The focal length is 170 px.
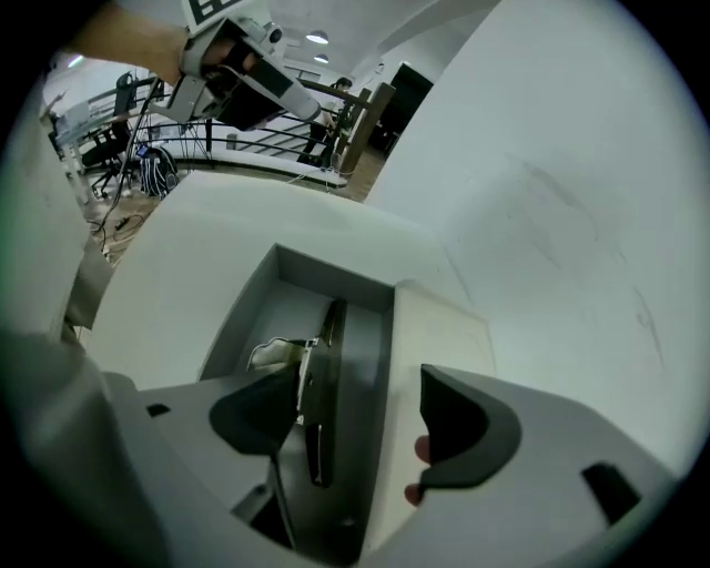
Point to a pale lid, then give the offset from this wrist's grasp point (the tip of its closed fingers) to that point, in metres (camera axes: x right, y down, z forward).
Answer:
[438,334], offset (0.084, -0.004, 0.043)

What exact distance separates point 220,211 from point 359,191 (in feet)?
8.253

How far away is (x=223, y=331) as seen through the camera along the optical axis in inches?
3.75

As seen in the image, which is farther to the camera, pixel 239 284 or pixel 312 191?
pixel 312 191

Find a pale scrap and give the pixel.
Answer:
(272,354)

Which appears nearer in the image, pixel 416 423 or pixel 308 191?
pixel 416 423

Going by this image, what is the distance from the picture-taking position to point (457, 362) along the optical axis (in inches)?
5.50

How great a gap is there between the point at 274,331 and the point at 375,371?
0.113 meters

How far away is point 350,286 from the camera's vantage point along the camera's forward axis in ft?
0.593

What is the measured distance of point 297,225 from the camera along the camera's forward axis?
10.01 inches

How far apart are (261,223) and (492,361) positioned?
14.32 inches

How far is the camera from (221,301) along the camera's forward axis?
14.9cm

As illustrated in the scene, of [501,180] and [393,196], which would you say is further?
[393,196]

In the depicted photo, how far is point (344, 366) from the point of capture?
0.160 meters

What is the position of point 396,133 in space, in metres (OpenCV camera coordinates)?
(1.031, -4.086, 3.604)

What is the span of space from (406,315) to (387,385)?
0.203 feet

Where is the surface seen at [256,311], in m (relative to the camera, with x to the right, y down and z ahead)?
(-0.100, 0.027, 0.149)

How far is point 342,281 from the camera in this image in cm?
17.6

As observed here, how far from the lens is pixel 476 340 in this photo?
0.166 metres
